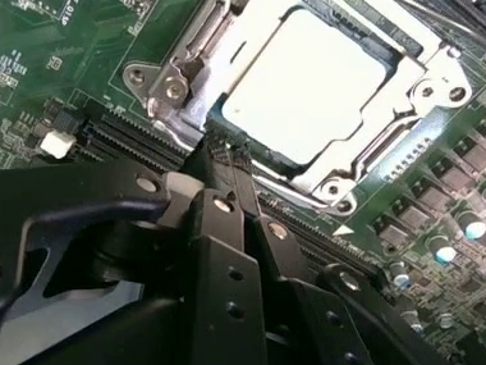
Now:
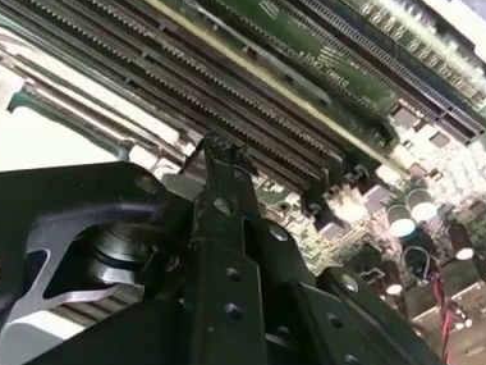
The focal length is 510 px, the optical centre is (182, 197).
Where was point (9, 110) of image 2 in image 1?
[282, 17]
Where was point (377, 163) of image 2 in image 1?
out of view
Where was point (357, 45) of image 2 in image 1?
out of view
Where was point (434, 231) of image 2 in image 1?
out of view
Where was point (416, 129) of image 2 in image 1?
out of view
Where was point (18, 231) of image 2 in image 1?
on the gripper
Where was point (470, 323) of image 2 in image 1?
out of view
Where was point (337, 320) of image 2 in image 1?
on the gripper
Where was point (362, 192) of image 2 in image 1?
out of view
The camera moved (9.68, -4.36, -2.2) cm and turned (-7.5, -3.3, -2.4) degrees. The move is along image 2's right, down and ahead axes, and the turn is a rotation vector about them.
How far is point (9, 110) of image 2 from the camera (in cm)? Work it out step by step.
In image 1: (282, 17)
Lens distortion: small
Corrected for the turn = (282, 17) rotated by (7.5, 3.3, 2.4) degrees = (329, -60)
Parallax in x = 329 - 9 = 320 px
Pixels from centre = 329 - 182 = 147 px
Depth = (focal length * move right - pixels from centre * move ahead) / parallax = (510 * 9.68 - 147 * (-2.2)) / 320 = (4936.8 - (-323.4)) / 320 = 5260.2 / 320 = 16.4 cm
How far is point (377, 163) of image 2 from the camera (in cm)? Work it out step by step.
In image 1: out of view, so can't triangulate
Depth: about 15.4 cm
